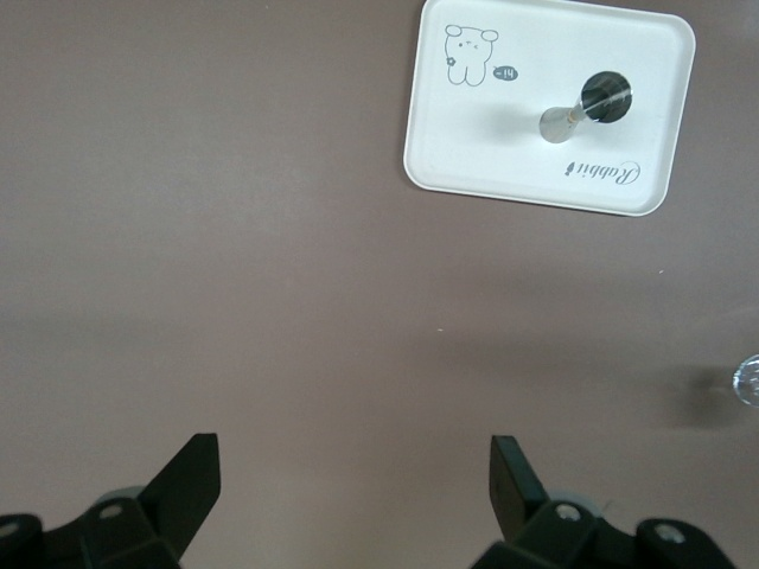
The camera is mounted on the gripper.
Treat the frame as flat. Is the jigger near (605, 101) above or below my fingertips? The jigger near (605, 101) appears above the fingertips in the frame.
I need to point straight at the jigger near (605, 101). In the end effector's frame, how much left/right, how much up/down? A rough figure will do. Move the gripper 21 centimeters to the right and 21 centimeters up.
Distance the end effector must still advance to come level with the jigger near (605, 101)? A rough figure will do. 27 centimeters.
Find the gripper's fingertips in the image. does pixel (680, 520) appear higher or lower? Pixel (680, 520) is lower in the image.
